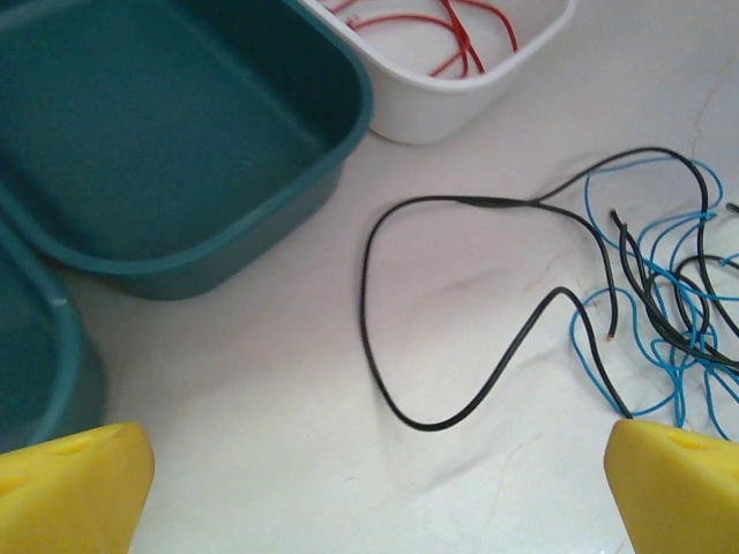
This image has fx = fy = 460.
- hand-frame displacement to the white plastic tray at pixel (422, 109): right: 1.0 inches / up: 1.9 inches / forward: 7.6 inches
- depth reading for the dark teal plastic tray at pixel (176, 132): 10.3 inches
- Hand cam up/down from the tool axis for the dark teal plastic tray at pixel (176, 132): up
